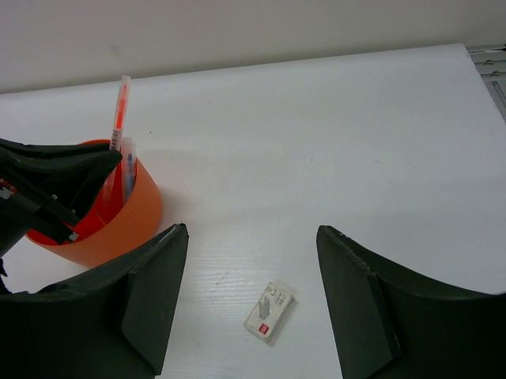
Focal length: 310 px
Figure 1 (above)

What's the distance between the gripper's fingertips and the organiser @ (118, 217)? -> about 9.2 in
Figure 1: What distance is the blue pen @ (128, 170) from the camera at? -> about 14.3 in
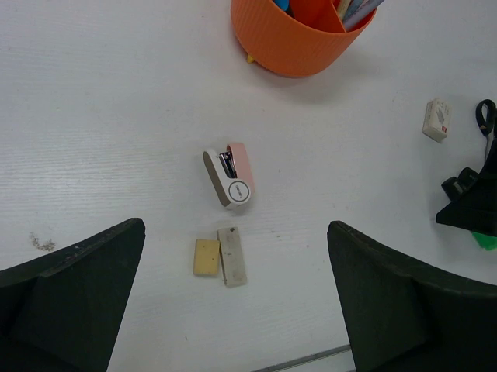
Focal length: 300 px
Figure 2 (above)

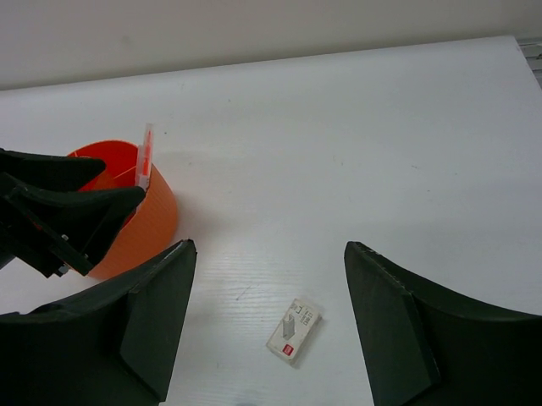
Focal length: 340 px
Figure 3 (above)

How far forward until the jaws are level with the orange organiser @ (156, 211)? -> about 5.7 in
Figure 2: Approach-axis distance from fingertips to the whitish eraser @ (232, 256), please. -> about 2.1 in
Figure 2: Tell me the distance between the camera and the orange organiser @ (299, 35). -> about 11.4 in
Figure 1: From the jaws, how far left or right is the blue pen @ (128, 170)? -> 5.7 in left
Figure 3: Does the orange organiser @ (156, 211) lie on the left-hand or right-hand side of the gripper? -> left
